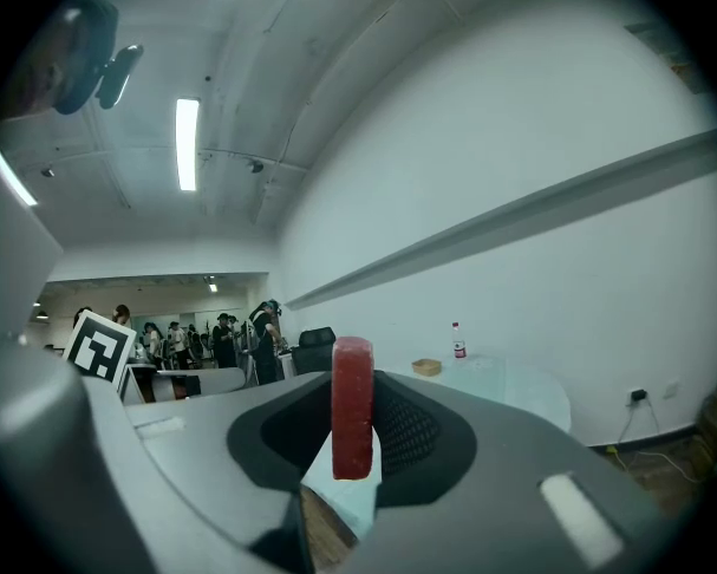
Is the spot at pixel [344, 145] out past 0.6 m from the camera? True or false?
True.

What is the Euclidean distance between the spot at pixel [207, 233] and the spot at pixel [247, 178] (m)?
1.23 m.

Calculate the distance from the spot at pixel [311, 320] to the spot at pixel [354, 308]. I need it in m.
1.06 m.

